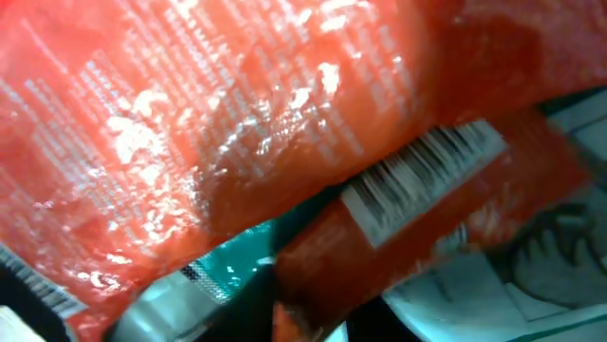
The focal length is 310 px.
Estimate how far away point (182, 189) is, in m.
0.06
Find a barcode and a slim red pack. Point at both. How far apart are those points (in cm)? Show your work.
Barcode: pixel (401, 186), depth ≈ 6.1 cm
Slim red pack: pixel (448, 198), depth ≈ 5.9 cm
Difference across the image ≈ 0.9 cm
Depth difference = 6.1 − 5.9 = 0.2 cm
Straight-line distance = √(difference across the image² + depth difference²) = √(0.9² + 0.2²) = 0.9 cm
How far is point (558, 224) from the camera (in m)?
0.07
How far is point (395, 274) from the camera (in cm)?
6.5
